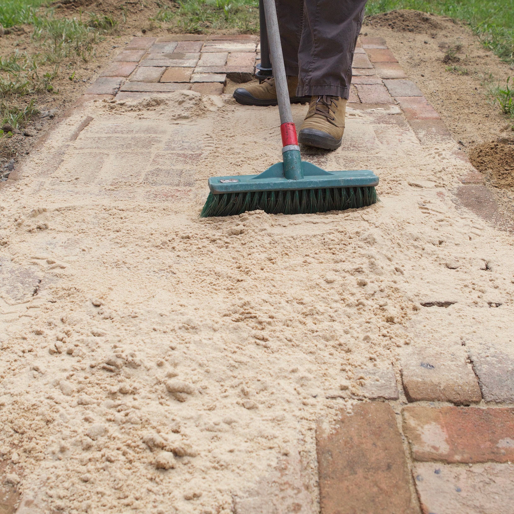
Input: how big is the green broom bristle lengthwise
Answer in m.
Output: Maybe 0.39 metres.
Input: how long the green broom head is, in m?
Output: That's around 0.38 metres.
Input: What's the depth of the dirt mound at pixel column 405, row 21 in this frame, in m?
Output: I'd say 3.02 metres.
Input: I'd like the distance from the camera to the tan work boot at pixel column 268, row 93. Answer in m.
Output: Depth: 2.14 metres.
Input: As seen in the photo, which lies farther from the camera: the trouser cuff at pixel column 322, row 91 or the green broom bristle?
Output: The trouser cuff, I'd say.
